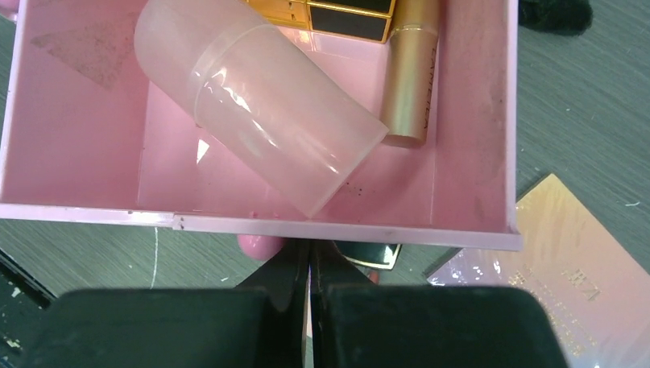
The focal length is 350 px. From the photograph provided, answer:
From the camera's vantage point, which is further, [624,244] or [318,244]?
[624,244]

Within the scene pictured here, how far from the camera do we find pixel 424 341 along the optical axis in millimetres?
31

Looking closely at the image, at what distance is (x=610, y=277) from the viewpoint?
30.2cm

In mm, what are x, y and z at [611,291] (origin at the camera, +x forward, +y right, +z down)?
(301, 245, 92)

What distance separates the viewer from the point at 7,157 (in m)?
0.10

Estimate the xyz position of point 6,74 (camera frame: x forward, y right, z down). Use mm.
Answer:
(353, -332, -114)

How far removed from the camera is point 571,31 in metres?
0.33

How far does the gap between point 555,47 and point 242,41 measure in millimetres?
338

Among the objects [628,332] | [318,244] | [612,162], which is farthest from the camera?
[612,162]

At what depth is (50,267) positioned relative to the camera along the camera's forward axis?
0.33 meters

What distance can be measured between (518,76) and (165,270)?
1.261 feet

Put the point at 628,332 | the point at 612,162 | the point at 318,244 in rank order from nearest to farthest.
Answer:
1. the point at 318,244
2. the point at 628,332
3. the point at 612,162

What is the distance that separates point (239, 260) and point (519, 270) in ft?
0.83

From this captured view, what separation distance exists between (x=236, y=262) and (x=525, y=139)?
0.29 metres

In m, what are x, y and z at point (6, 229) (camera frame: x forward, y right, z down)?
(0.336, -0.319, 0.045)

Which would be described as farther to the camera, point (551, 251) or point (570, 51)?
point (570, 51)

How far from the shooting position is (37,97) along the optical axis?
113mm

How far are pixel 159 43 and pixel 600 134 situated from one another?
37.4 cm

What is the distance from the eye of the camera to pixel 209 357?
0.03 meters

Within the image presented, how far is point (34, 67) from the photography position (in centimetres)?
11.2

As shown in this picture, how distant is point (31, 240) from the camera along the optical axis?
33.3 centimetres

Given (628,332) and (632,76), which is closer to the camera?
(628,332)

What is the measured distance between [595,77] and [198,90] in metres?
0.37
